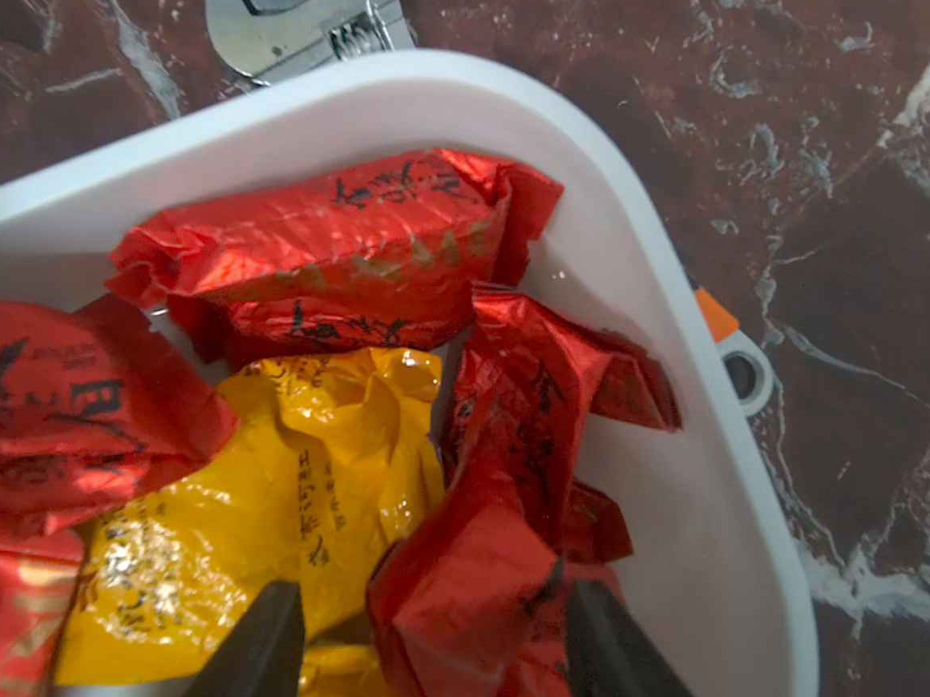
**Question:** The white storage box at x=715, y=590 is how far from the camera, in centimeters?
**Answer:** 11.8 centimeters.

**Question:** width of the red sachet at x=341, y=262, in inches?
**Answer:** 1.6 inches.

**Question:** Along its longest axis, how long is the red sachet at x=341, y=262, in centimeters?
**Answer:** 8.7 centimeters.

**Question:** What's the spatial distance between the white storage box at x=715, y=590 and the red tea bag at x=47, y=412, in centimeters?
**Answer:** 13.9 centimeters.

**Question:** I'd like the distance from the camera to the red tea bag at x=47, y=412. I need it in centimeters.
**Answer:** 9.8 centimeters.

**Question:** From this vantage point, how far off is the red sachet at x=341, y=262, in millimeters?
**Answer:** 111 millimeters.

